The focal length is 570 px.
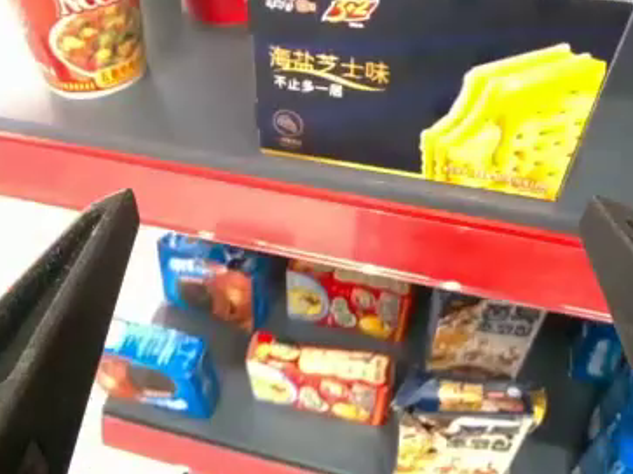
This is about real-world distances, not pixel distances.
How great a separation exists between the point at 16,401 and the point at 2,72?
1.142 feet

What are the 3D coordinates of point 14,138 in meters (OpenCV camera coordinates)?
(-0.172, -0.056, 0.324)

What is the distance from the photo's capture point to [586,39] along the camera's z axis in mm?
229

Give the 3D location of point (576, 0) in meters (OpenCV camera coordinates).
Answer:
(0.100, -0.091, 0.221)

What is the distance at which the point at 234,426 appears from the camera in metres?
0.60

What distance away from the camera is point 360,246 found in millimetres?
298

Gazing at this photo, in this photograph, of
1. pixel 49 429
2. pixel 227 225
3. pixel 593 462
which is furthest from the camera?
pixel 593 462

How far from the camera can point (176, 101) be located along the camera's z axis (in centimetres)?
34.0

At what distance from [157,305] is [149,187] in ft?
1.34

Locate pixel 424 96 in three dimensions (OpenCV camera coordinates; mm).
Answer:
(50, -65, 264)

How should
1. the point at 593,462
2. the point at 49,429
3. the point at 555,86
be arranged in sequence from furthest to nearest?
the point at 593,462 → the point at 555,86 → the point at 49,429

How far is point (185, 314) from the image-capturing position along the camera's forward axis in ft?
2.25

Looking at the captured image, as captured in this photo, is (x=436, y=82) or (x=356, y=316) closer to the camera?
(x=436, y=82)

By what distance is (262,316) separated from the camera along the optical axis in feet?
2.24

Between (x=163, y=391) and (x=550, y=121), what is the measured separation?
0.47 meters

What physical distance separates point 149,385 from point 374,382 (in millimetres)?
232

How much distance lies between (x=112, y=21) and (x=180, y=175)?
0.320 ft

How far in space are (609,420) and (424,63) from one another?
449 millimetres

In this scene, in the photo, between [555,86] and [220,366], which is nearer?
[555,86]

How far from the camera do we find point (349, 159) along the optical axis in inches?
11.74

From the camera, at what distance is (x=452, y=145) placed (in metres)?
0.28

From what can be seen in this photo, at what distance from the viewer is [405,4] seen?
0.780 feet

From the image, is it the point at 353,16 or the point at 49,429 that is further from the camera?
the point at 353,16
